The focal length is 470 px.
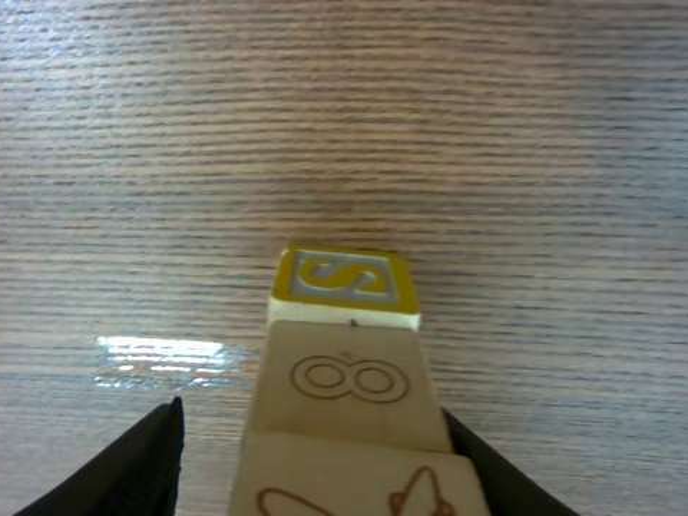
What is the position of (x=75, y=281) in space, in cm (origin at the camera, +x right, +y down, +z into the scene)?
(-7.4, 0.7, 12.1)

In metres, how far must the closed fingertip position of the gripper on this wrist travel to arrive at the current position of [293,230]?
0.05

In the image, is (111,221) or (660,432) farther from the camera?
(660,432)

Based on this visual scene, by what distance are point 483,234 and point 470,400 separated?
0.170ft

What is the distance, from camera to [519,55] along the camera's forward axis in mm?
101

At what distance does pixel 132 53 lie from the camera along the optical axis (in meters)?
0.10

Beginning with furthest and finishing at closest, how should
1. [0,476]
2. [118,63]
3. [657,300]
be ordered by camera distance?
1. [0,476]
2. [657,300]
3. [118,63]

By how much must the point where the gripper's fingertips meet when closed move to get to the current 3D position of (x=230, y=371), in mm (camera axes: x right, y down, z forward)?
(-24, -1, 40)

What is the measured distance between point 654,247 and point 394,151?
0.07 m

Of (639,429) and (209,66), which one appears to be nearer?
(209,66)

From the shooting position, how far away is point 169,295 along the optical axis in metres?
0.12

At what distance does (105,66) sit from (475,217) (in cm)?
9.3

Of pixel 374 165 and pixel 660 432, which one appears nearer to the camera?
pixel 374 165

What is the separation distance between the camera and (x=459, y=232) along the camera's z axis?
11.7 centimetres

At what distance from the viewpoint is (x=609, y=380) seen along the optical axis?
0.14m

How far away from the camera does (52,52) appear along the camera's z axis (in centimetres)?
9.8

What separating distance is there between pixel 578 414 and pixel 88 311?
0.473 ft

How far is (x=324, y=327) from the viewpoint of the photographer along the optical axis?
0.09m

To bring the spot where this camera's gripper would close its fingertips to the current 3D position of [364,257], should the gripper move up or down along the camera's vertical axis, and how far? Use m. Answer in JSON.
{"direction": "up", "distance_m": 0.035}

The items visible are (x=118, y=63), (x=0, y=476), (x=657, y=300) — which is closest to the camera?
(x=118, y=63)

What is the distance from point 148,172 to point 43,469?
11.7 cm

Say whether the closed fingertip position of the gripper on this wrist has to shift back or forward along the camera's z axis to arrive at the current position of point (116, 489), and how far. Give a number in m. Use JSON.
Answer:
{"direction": "back", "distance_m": 0.033}

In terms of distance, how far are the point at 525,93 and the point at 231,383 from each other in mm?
108

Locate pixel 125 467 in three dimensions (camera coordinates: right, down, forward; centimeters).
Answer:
(-3.1, 3.0, 6.4)

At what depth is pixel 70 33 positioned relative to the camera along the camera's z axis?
9.6 centimetres

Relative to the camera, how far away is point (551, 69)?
0.335ft

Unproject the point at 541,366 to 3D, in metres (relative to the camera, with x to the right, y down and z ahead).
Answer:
(0.054, 0.030, 0.134)
